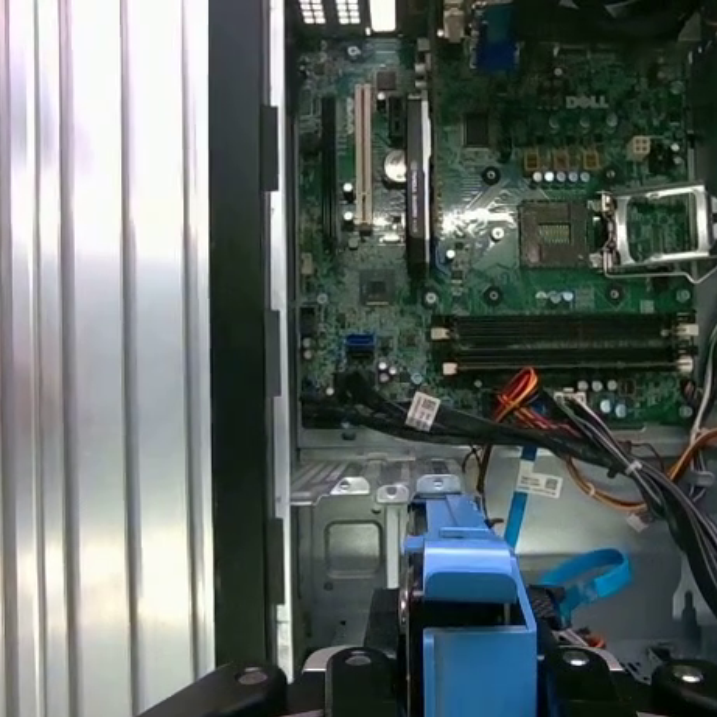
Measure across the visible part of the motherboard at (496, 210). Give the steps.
Physical size: about 20.6 cm
Edges: (496, 58), (496, 389)
Size in pixels = 389 - 58 = 331 px
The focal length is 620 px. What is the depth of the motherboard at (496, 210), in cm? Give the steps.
Distance = focal length * physical size / size in pixels = 620 * 20.6 / 331 = 38.6 cm
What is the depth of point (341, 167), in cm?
37.8
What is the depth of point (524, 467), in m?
0.339
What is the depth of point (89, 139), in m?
0.400
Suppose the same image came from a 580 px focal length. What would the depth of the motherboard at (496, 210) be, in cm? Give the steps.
Distance = focal length * physical size / size in pixels = 580 * 20.6 / 331 = 36.1 cm
